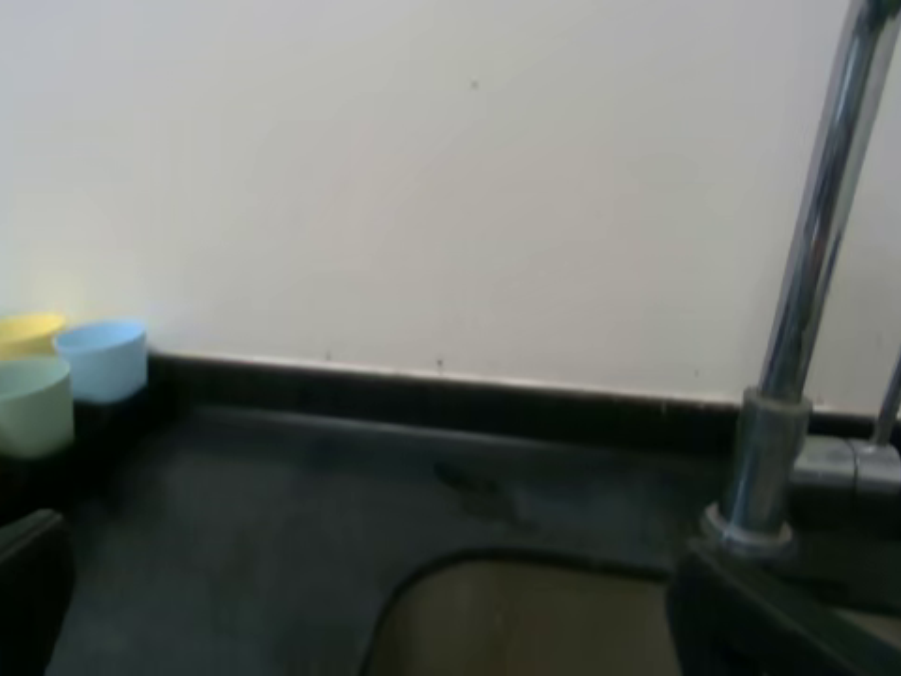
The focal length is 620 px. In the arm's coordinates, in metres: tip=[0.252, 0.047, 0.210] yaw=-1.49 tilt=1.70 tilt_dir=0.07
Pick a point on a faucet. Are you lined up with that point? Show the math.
Faucet: pixel (746, 526)
Where the gripper would land if lowered vertically: below the picture
Error right in the picture ≈ 0.229 m
Error up in the picture ≈ 0.252 m
Picture right, in the arm's axes = (cos(yaw), sin(yaw)) = (cos(-1.49), sin(-1.49)) = (0.081, -0.997)
Picture up, in the arm's axes = (-sin(yaw), cos(yaw)) = (0.997, 0.081)
Move = error right · picture right + error up · picture up = 0.229 · (0.081, -0.997) + 0.252 · (0.997, 0.081) = (0.270, -0.208) m
Target = tip + move = (0.252, 0.047) + (0.270, -0.208) = (0.522, -0.161) m
Distance to move = √(0.270² + (-0.208)²) = 0.341 m
Lined up (within 0.02 m)? 0.341 ≥ 0.02, so no
